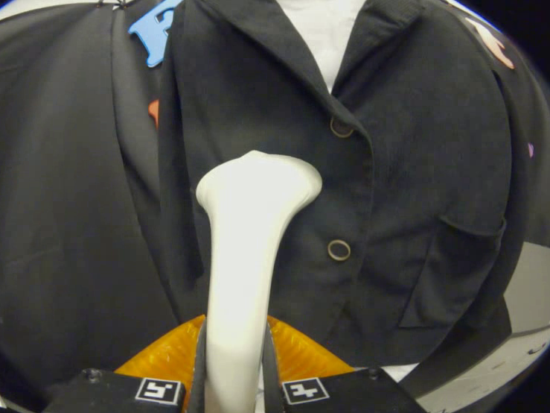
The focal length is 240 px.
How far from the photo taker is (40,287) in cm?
44.9

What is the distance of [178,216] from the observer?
0.984 feet

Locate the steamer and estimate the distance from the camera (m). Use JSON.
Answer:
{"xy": [242, 279], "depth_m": 0.119}

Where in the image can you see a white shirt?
(323, 21)

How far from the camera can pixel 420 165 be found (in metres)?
0.18

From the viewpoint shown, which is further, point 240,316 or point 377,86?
point 377,86

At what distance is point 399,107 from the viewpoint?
0.17 m

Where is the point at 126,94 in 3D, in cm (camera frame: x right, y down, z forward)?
(-52.4, -49.8, 66.8)

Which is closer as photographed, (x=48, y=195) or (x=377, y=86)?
(x=377, y=86)

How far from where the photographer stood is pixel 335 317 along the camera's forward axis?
0.749ft

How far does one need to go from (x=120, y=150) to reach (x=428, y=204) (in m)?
0.94

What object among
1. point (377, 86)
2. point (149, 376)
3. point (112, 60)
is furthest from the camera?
point (112, 60)

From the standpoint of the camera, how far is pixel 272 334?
11.0cm

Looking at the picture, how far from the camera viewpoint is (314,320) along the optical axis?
0.772ft

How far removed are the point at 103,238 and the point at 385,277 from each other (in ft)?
2.87

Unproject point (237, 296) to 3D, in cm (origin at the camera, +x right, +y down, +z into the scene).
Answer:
(-1.8, 5.2, 11.3)

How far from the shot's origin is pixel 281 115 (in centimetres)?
20.0

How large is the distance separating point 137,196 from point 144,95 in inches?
17.43

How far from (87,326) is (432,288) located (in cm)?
106.3
